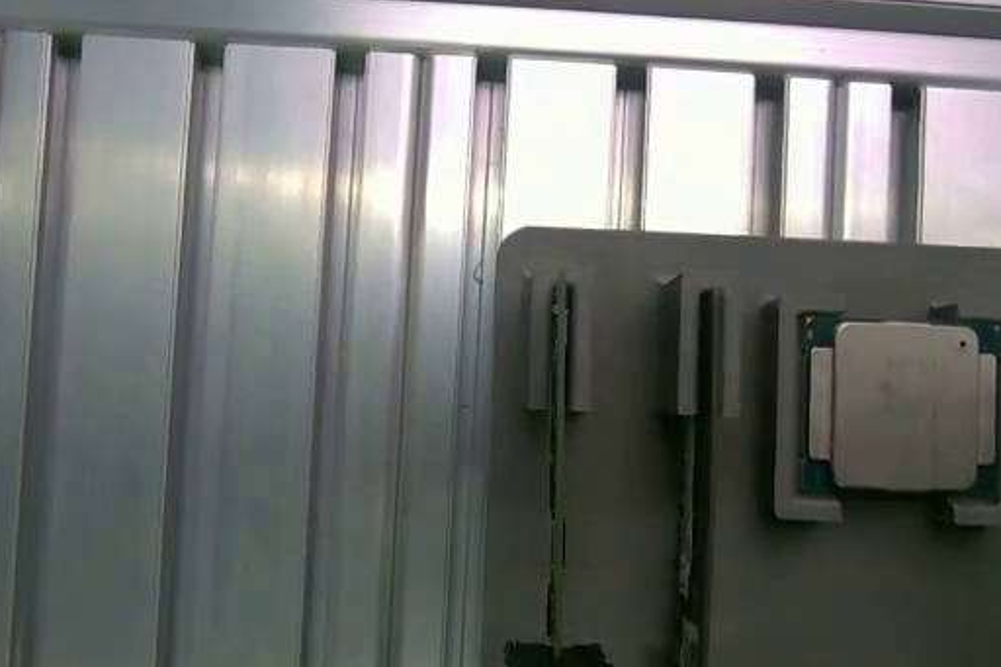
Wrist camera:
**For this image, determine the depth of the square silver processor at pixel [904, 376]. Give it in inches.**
7.7 inches.

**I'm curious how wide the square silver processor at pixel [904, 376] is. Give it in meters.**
0.038 meters.

